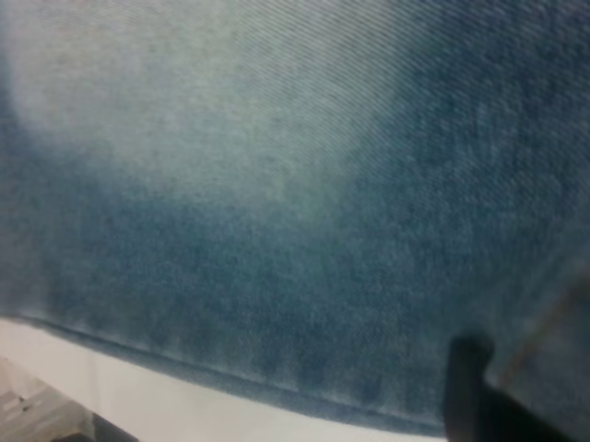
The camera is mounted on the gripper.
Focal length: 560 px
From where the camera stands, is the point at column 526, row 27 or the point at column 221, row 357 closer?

The point at column 526, row 27 is closest.

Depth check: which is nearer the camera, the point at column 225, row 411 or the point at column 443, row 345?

The point at column 443, row 345 is closer.

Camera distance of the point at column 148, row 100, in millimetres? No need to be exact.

I'd estimate 174 millimetres.

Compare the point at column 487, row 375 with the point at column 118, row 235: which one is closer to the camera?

Looks like the point at column 487, row 375.

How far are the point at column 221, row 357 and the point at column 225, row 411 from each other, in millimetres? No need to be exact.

About 29 millimetres.

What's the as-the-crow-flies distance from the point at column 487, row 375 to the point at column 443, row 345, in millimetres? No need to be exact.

I get 34 millimetres.

